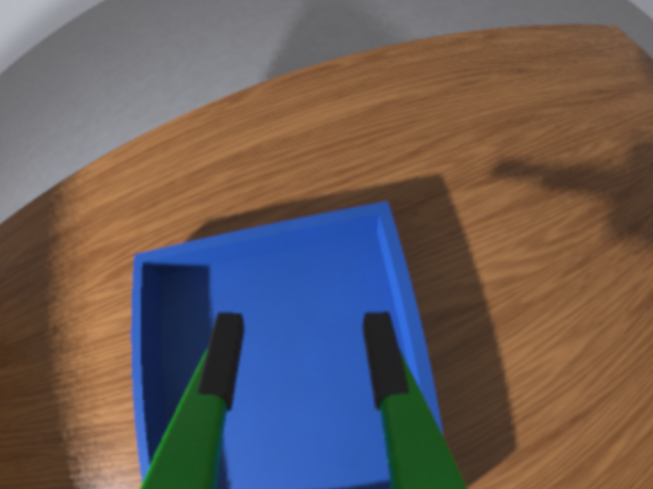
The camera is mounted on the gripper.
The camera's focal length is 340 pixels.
Question: Distance the end effector must still advance to draw even with the tray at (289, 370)? Answer in inches.
Answer: 1.4 in

Question: Gripper aimed at the tray, within 1 in? Reply YES or NO.
Answer: NO

Question: Please estimate the fingertips' distance from pixel (493, 377). Answer in inches.
Answer: 5.2 in

Question: fingertips to pixel (365, 233), forward component along the gripper's pointing direction only? Answer in inches.
Answer: 3.9 in

Question: how much left or right till im lined up with pixel (365, 233)
Answer in inches.
Answer: right by 1.5 in

